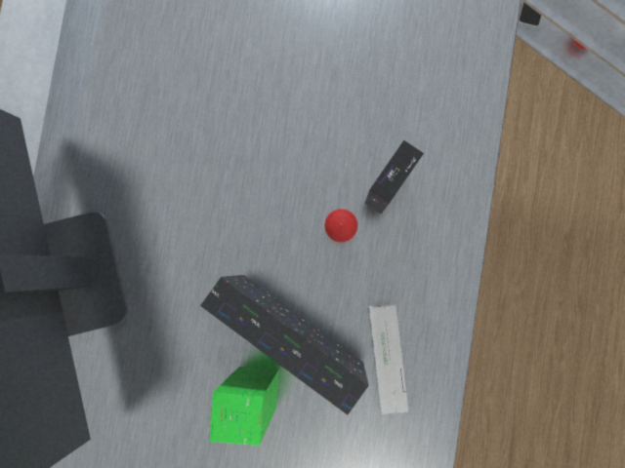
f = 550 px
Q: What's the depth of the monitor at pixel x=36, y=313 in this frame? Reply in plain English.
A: Its depth is about 882 mm.
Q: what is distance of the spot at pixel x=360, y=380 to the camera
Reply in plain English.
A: Somewhere near 817 mm.
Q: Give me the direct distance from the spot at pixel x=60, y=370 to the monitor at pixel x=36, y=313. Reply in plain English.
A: approx 105 mm
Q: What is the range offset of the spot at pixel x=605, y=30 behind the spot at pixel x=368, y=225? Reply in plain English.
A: Depth difference is 671 mm.
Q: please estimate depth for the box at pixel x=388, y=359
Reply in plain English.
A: Roughly 977 mm from the viewpoint.
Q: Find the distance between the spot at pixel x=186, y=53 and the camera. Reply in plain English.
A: It's roughly 1068 mm from the lens.
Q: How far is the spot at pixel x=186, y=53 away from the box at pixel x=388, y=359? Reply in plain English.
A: Around 693 mm, point to point.
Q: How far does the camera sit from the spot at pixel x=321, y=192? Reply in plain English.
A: 1038 mm.
